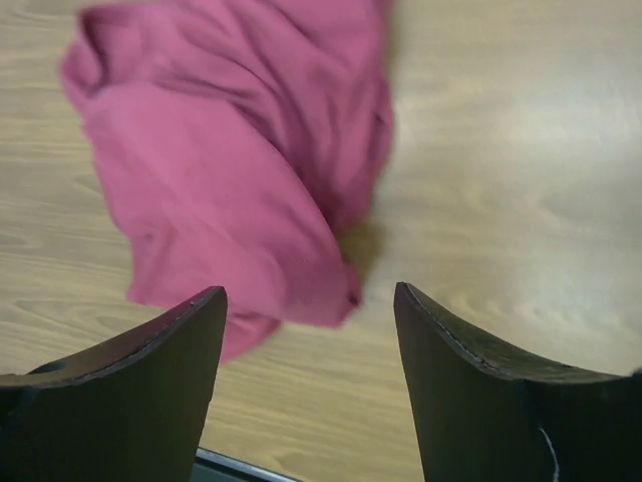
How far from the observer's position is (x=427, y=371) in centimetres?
10.4

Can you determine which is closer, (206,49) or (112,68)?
(206,49)

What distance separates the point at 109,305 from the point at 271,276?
222 millimetres

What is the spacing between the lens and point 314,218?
0.238m

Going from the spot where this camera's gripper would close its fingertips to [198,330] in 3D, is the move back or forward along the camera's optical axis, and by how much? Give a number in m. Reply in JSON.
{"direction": "back", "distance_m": 0.033}

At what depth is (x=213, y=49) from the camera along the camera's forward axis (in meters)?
0.245

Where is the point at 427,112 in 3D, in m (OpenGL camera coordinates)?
(0.066, 0.082, -0.248)

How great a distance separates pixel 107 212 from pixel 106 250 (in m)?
0.037

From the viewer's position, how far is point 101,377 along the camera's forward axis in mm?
68

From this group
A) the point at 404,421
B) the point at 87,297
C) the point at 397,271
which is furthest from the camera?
the point at 87,297

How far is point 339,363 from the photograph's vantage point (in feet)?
1.007

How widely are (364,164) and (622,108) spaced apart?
0.478 feet

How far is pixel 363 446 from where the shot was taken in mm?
315

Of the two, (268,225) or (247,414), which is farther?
(247,414)

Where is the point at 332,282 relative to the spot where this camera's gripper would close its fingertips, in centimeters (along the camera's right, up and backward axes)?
(1.1, -0.5, -10.2)

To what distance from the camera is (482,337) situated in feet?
0.300

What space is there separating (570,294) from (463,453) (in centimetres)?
20.7

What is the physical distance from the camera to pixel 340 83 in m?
0.236

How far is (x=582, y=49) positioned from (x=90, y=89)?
0.339 metres

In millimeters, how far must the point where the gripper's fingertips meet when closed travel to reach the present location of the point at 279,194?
106

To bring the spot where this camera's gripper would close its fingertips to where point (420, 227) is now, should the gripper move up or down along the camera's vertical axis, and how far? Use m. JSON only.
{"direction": "up", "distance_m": 0.030}

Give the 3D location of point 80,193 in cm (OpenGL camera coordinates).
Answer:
(-22.2, 4.6, -36.1)

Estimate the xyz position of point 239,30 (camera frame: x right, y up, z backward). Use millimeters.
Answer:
(-50, 127, -234)

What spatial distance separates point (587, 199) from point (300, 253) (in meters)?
0.172

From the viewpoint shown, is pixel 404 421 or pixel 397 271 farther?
pixel 404 421

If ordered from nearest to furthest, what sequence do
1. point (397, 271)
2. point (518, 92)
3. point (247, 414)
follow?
point (518, 92), point (397, 271), point (247, 414)

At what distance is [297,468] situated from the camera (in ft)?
1.127
